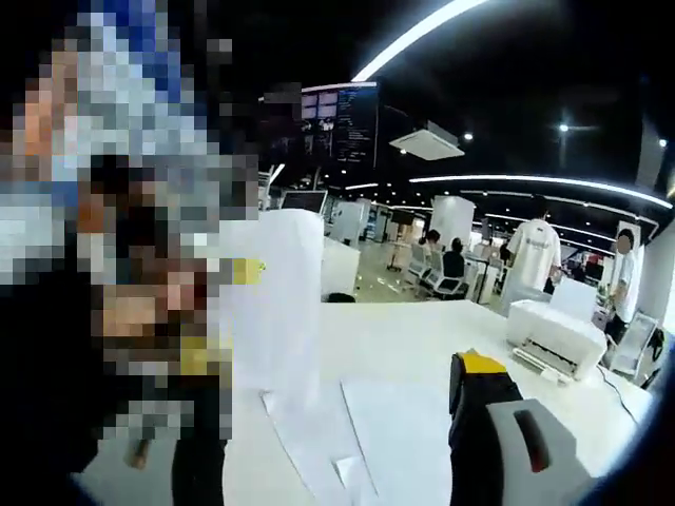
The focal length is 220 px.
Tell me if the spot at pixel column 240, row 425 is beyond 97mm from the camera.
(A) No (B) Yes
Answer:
(B)
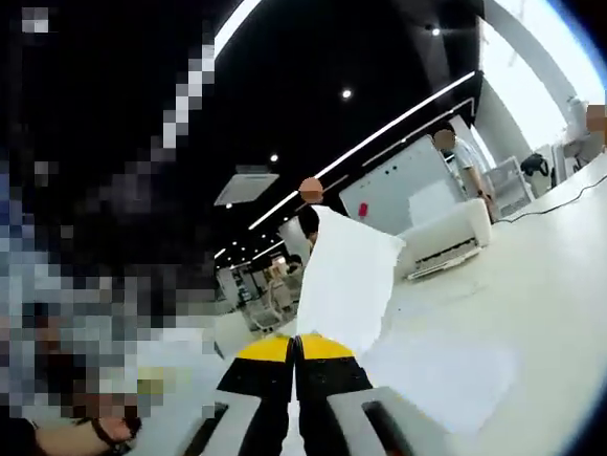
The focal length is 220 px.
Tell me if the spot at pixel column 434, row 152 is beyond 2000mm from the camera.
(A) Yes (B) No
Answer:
(B)
